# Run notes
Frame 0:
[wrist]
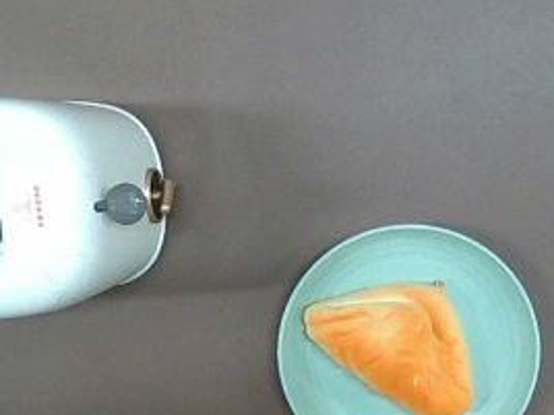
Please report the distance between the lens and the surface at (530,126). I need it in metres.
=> 0.587 m
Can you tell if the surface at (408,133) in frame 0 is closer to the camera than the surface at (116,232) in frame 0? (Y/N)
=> N
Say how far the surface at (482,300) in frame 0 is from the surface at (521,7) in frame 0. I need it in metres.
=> 0.221 m
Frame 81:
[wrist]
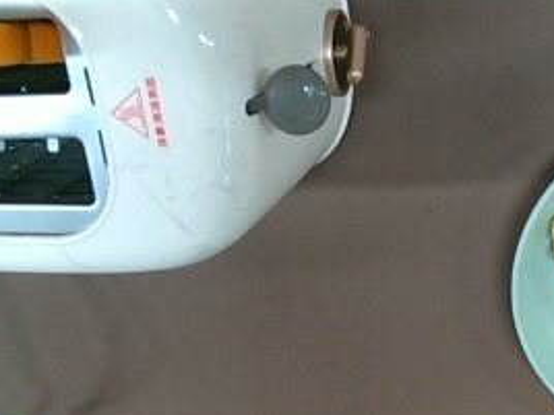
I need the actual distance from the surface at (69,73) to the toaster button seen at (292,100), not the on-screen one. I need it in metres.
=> 0.077 m
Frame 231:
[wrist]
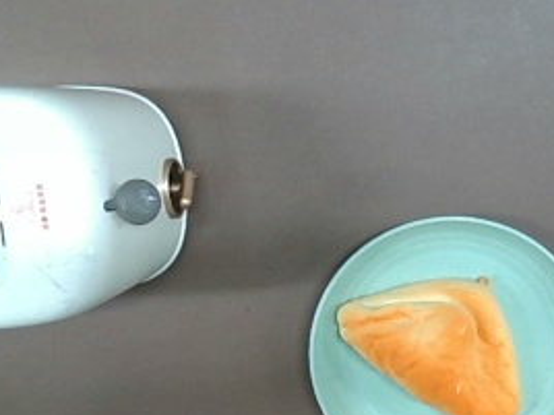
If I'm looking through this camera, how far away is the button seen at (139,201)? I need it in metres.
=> 0.435 m
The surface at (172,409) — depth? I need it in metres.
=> 0.603 m
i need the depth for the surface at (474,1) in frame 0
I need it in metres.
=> 0.587 m
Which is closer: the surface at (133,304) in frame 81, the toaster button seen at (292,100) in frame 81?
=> the toaster button seen at (292,100) in frame 81
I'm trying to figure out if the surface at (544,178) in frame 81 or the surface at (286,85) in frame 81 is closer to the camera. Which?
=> the surface at (286,85) in frame 81
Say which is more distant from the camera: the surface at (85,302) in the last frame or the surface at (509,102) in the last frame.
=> the surface at (509,102) in the last frame
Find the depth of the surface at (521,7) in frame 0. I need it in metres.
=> 0.583 m
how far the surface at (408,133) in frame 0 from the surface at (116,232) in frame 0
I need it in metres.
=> 0.229 m
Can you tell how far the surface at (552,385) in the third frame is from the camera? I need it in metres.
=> 0.539 m
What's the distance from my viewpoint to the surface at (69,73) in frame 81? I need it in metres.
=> 0.291 m
